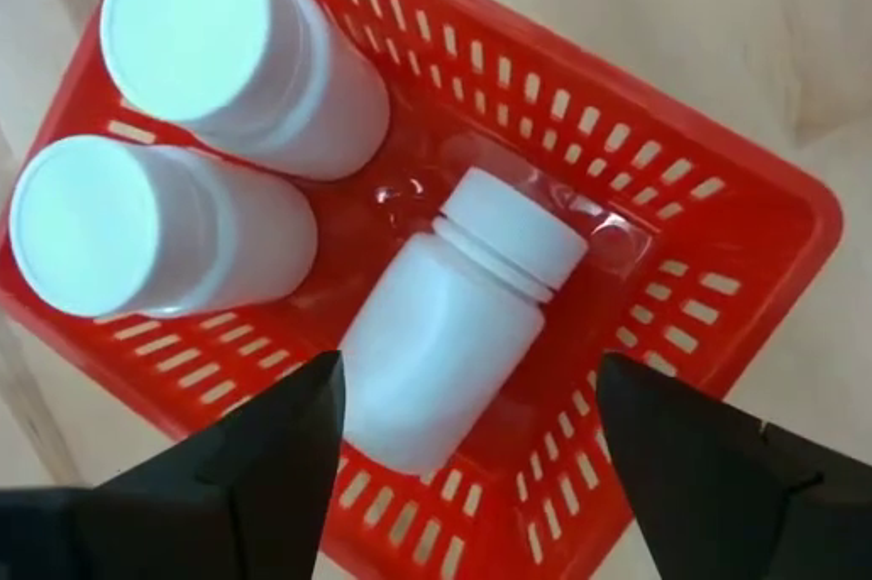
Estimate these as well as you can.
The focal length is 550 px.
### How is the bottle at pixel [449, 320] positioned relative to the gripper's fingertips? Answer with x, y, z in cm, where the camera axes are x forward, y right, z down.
1.5, -0.4, -1.0

